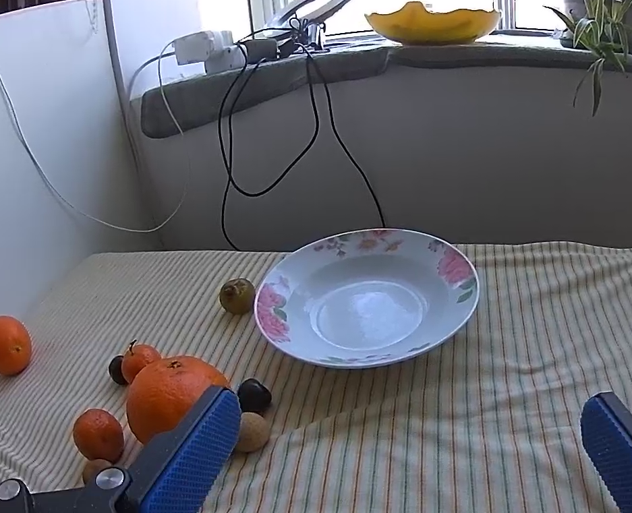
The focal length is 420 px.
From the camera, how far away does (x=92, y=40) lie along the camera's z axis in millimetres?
547

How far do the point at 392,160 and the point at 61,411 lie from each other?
1.656 feet

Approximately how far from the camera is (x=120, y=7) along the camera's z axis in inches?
22.66

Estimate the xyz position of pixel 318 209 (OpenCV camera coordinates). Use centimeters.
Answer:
(0.2, -7.2, 63.5)

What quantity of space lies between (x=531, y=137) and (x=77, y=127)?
0.670m

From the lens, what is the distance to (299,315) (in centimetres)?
33.7

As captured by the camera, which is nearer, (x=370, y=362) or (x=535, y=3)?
(x=370, y=362)

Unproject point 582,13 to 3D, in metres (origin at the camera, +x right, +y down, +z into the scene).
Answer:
(0.291, -0.296, 0.352)

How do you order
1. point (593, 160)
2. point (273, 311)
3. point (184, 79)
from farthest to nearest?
point (184, 79)
point (593, 160)
point (273, 311)

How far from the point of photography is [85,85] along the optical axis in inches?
21.89

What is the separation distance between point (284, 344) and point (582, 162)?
472 millimetres

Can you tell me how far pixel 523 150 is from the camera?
500 millimetres

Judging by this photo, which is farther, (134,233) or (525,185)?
(134,233)

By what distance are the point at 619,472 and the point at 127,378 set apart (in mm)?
329

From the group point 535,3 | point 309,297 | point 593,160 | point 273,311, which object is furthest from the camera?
point 535,3

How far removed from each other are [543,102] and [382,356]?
1.359 feet

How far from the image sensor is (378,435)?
0.785ft

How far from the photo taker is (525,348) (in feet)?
0.886

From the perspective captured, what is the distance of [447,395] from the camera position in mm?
251

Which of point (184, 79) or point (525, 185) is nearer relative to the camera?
point (525, 185)

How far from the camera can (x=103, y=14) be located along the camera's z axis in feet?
1.812

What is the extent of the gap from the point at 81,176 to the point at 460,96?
569 millimetres

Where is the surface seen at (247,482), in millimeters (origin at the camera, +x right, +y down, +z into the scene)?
(-48, 134, 224)
